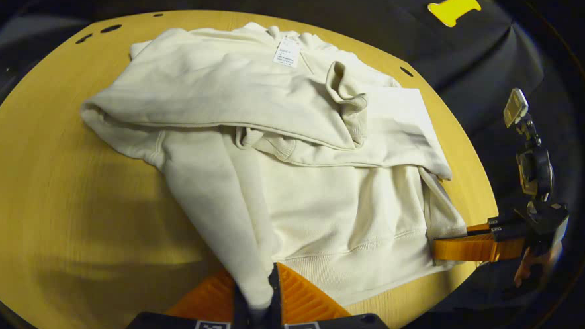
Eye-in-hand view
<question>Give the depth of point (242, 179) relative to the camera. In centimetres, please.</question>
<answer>Its depth is about 16.6 cm.</answer>
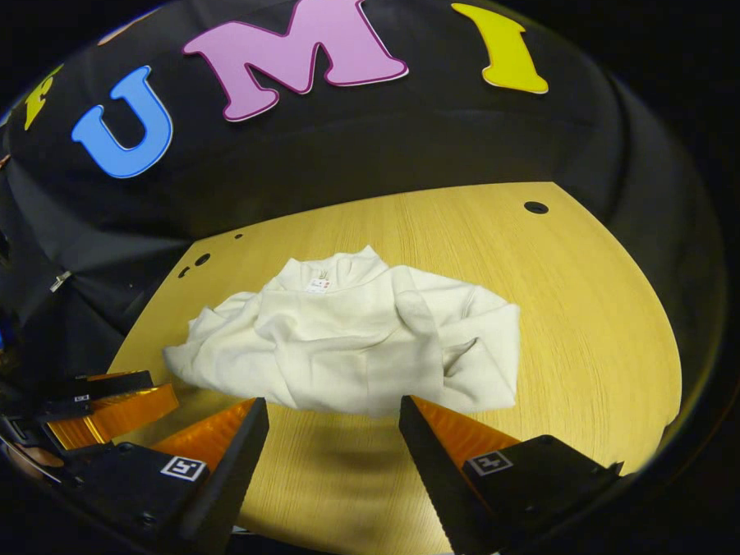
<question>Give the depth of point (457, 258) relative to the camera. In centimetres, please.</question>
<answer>Its depth is about 43.3 cm.</answer>
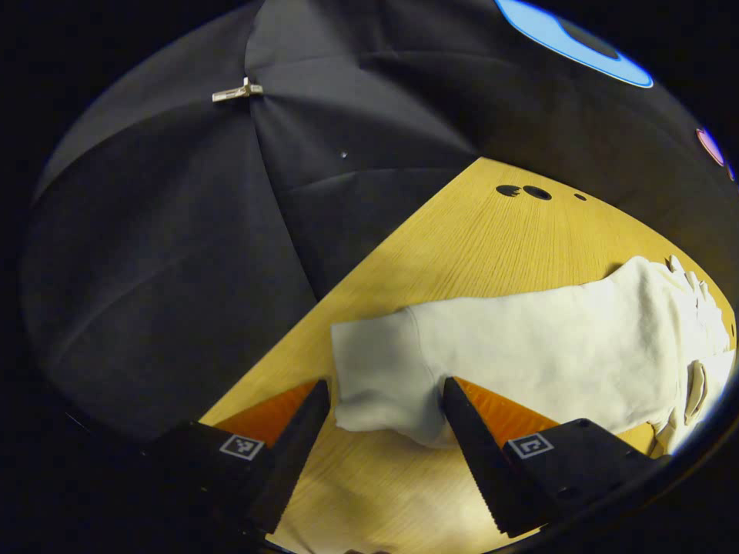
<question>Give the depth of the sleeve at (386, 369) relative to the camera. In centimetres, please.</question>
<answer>Its depth is about 14.7 cm.</answer>
